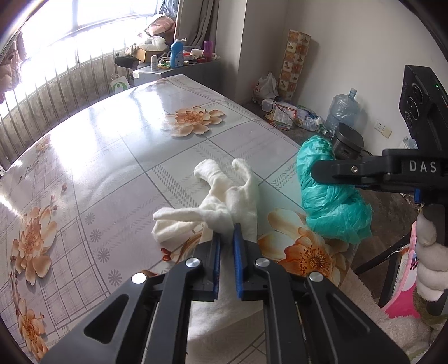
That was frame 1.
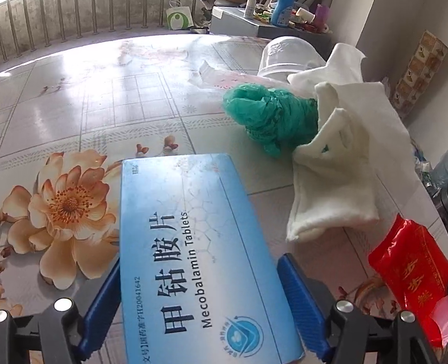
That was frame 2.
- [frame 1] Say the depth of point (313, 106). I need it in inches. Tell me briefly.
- Approximately 55.3 in.
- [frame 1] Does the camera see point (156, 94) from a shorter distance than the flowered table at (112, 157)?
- No
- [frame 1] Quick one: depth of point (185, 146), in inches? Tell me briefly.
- 8.9 in or so.
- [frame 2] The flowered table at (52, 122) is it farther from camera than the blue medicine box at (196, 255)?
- Yes
